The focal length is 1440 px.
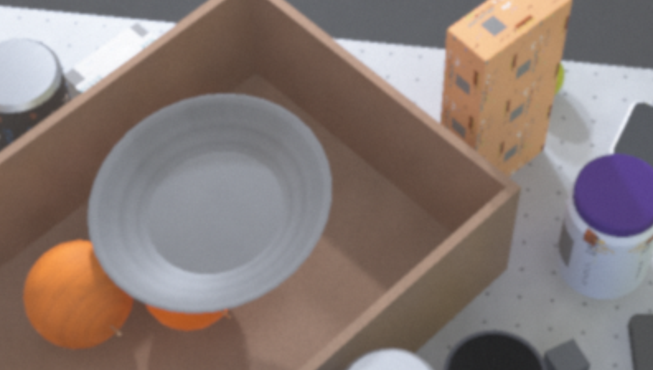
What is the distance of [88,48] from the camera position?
1.307m

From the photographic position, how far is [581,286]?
114.1cm

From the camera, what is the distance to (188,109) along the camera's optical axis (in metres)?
1.130

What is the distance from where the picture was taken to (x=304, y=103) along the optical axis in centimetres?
124.9

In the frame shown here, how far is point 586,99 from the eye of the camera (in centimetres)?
126.5

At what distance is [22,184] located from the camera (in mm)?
1129

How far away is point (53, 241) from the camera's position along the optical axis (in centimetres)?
119.1

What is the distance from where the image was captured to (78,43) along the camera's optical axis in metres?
1.311

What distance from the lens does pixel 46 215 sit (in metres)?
1.181

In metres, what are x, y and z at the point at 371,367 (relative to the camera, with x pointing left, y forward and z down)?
(-0.032, 1.001, 0.127)
